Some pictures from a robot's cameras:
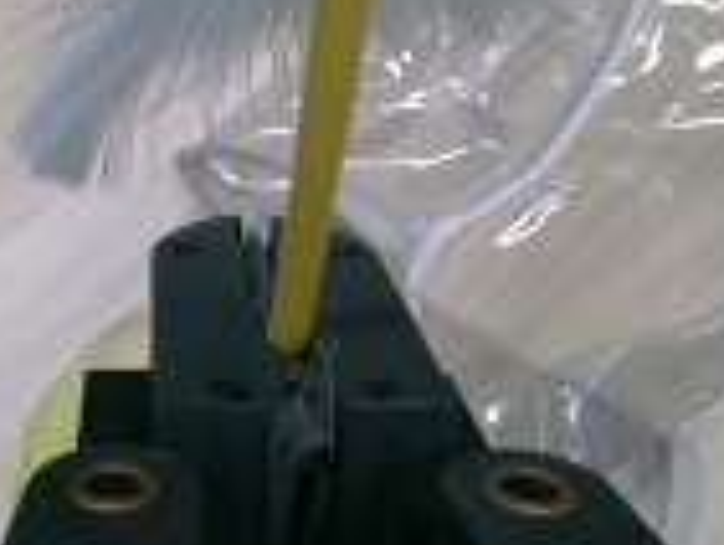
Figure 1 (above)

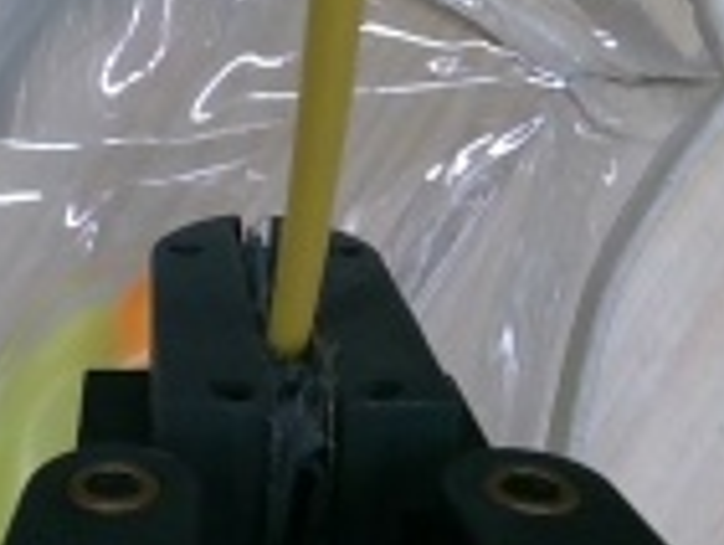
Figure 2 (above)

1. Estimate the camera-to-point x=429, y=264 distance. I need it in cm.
36.3 centimetres
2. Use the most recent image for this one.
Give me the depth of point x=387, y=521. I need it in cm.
8.6 centimetres
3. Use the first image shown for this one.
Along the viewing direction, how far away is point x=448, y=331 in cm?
43.6 centimetres
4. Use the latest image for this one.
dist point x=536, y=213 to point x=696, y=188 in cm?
5.5 centimetres
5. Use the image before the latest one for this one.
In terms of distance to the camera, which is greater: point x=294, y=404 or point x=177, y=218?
Point x=177, y=218
